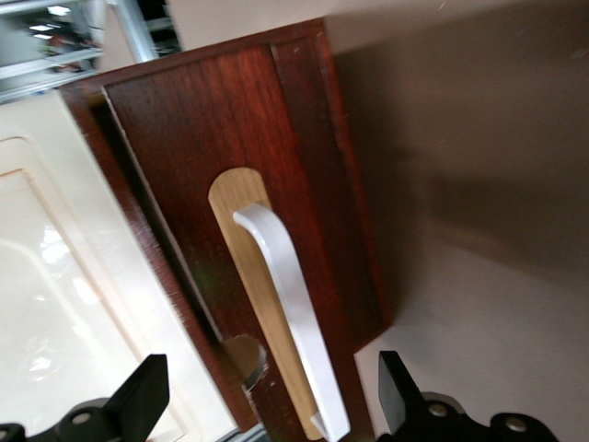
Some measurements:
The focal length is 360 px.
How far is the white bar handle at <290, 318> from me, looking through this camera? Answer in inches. 7.2 in.
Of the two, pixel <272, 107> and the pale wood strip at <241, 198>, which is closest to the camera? The pale wood strip at <241, 198>.
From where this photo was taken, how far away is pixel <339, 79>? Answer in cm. 31.8 cm.
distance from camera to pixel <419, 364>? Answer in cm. 42.3 cm.
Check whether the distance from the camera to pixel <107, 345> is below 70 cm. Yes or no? Yes.
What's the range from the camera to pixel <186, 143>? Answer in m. 0.271 m.
